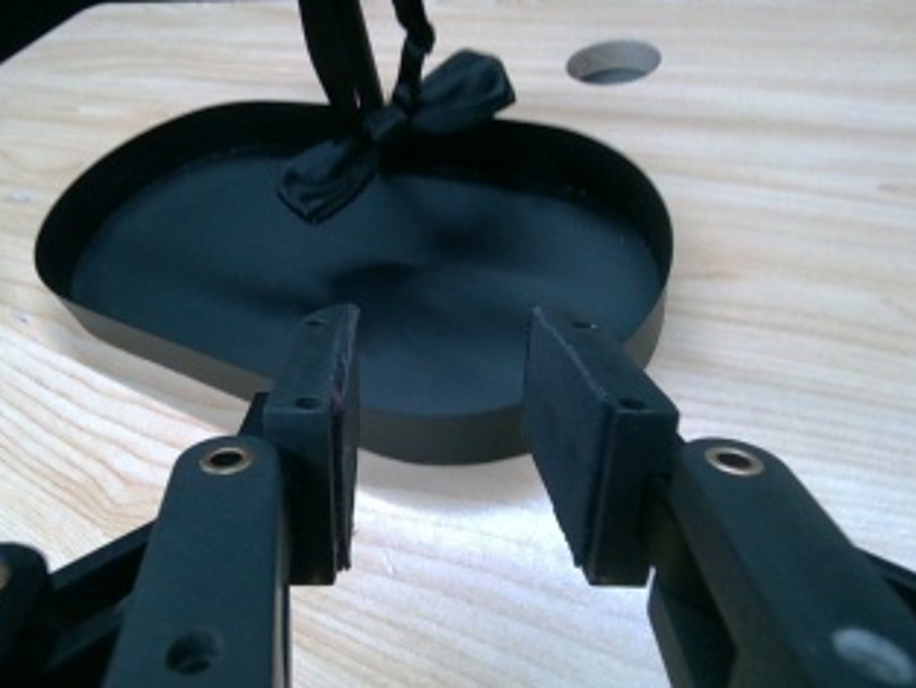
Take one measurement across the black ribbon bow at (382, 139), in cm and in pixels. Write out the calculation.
True size ≈ 9.5 cm
Edges: (286, 199), (503, 66)
Size in pixels = sqrt((503 - 286)^2 + (199 - 66)^2) = 255 px
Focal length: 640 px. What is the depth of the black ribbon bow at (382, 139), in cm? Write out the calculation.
Distance = focal length * true size / size in pixels = 640 * 9.5 / 255 = 23.8 cm
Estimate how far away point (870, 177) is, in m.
0.252
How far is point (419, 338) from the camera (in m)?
0.245
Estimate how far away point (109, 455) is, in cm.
24.5
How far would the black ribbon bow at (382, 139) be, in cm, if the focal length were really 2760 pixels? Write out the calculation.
Distance = focal length * true size / size in pixels = 2760 * 9.5 / 255 = 102.8 cm
